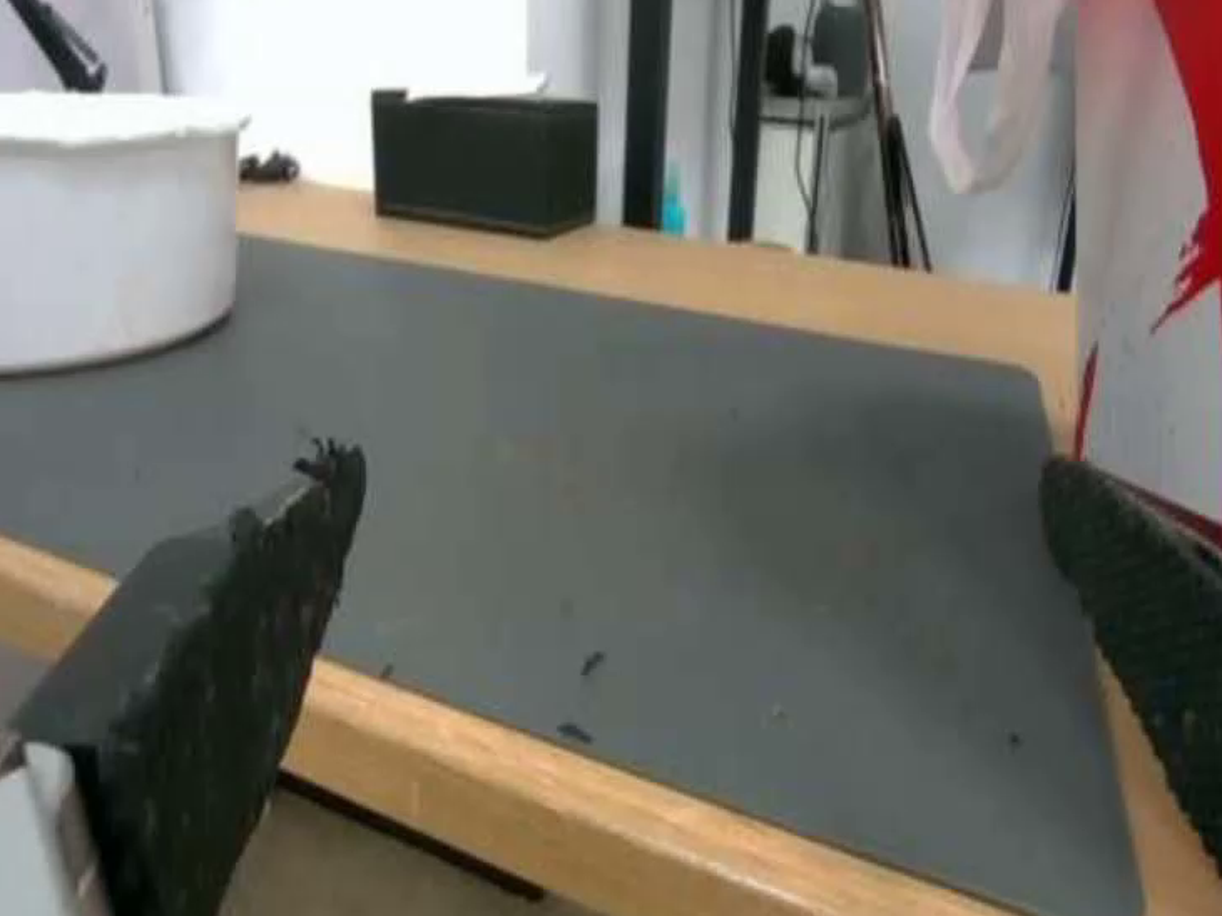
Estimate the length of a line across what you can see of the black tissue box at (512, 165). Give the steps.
Real size: about 22.9 cm
Opposite edges: (375, 159), (596, 169)
Size in the image = sqrt((596 - 375)^2 + (169 - 159)^2) = 221 px
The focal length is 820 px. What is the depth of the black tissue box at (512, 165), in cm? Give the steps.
Depth = focal length * real size / size in the image = 820 * 22.9 / 221 = 85.0 cm
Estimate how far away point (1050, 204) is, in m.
2.880
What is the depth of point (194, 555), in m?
0.097
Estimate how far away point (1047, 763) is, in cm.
23.8
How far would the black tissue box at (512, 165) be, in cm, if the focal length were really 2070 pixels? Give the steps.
Depth = focal length * real size / size in the image = 2070 * 22.9 / 221 = 214.5 cm
